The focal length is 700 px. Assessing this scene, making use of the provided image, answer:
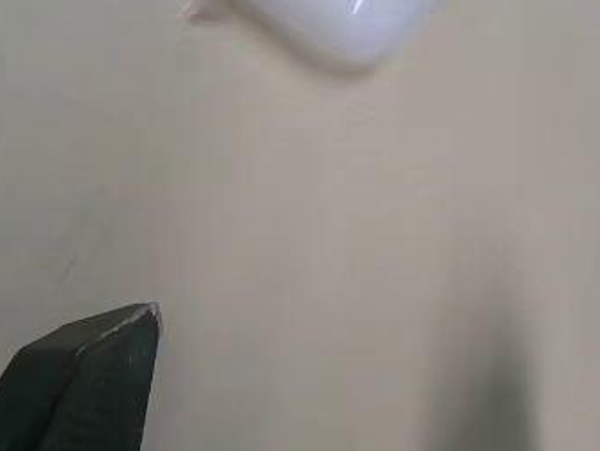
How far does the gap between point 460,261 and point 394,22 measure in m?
0.05

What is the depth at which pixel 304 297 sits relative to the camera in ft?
0.37

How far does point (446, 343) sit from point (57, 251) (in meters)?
0.06

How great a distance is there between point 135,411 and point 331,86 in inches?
2.90

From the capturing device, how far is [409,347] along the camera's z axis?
11.4 centimetres

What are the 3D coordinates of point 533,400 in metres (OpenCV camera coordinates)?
(0.040, 0.030, 0.115)

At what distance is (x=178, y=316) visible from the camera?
10.3cm

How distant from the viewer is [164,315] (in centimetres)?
10.2

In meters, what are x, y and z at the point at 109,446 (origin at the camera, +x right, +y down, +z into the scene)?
(-0.021, 0.025, 0.079)

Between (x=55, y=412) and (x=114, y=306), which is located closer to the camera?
(x=55, y=412)

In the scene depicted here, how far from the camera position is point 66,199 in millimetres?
108

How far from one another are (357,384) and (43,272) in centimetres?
4.9

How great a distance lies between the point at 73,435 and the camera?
0.07 metres

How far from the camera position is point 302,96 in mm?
132

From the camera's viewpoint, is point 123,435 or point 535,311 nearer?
point 123,435

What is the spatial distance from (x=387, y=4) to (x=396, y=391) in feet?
0.24

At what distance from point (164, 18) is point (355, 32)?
0.115ft

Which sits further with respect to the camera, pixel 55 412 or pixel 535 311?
pixel 535 311

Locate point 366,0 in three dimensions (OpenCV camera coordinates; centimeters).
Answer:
(1.3, -4.3, 13.6)

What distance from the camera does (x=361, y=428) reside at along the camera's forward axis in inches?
4.11

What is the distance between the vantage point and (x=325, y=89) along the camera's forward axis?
0.14 meters
